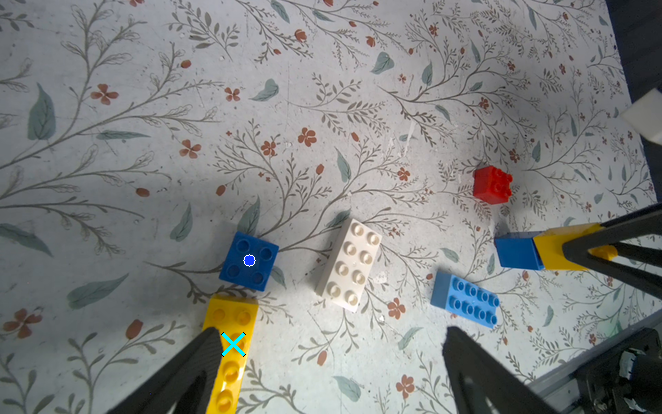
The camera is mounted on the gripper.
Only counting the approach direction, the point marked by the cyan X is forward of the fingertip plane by 3.4 cm.
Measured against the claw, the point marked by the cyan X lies left.
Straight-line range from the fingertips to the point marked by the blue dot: 8.9 cm.
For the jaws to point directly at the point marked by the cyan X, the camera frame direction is down.
